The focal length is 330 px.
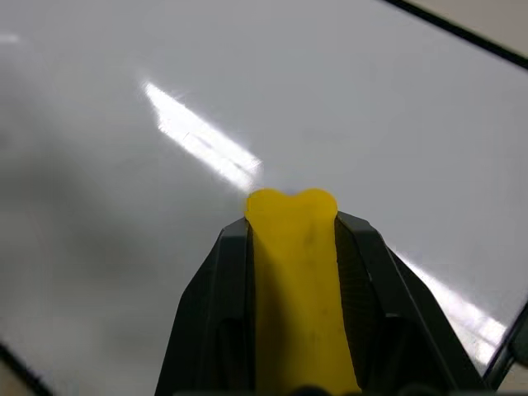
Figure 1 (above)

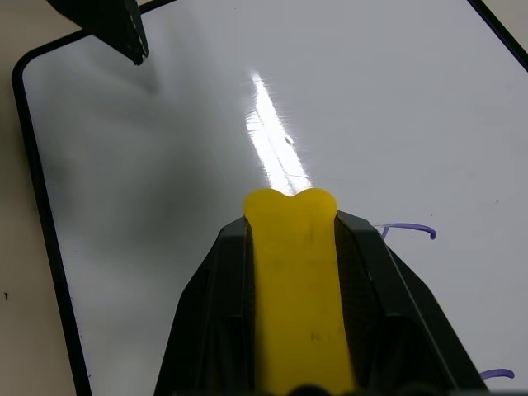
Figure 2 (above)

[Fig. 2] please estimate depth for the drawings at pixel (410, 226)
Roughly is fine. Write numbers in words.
Thirteen centimetres
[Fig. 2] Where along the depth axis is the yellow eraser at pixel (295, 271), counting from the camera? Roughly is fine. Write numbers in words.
Nine centimetres
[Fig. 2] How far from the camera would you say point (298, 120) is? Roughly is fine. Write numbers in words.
Fourteen centimetres
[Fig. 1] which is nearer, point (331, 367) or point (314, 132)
Point (331, 367)
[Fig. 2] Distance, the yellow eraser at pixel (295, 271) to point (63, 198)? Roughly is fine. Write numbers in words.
Eleven centimetres
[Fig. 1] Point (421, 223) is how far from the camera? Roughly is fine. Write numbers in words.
Eleven centimetres
